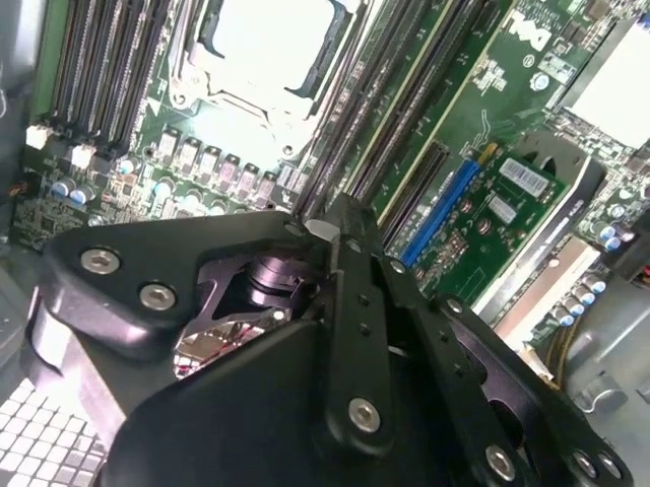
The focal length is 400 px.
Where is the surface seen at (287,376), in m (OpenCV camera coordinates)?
(-0.006, 0.024, 0.071)

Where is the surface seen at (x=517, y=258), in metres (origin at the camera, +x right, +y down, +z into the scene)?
(0.073, 0.007, 0.152)

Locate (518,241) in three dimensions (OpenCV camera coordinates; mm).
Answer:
(73, 1, 149)

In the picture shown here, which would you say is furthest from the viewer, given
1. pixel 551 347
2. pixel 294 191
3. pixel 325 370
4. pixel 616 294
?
pixel 551 347

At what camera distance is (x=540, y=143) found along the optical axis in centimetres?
16.6

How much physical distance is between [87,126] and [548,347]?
29.4cm

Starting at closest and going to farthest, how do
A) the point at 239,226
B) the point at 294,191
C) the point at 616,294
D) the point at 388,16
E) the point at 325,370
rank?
the point at 325,370 < the point at 239,226 < the point at 388,16 < the point at 294,191 < the point at 616,294

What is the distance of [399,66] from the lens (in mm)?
183

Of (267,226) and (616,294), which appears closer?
(267,226)

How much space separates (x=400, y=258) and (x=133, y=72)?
164 mm

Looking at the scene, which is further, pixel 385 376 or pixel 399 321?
pixel 399 321

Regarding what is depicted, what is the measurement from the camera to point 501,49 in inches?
7.17

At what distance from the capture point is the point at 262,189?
205 millimetres

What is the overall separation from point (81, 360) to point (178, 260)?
0.024 m

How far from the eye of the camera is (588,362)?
0.237 m

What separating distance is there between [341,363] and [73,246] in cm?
5.2

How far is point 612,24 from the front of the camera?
17.8 cm

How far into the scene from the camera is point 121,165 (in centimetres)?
19.5

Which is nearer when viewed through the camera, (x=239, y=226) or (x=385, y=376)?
(x=385, y=376)

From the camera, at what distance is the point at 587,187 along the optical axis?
141 millimetres

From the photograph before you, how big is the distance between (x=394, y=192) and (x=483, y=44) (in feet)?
0.241

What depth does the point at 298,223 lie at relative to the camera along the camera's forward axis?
0.403ft
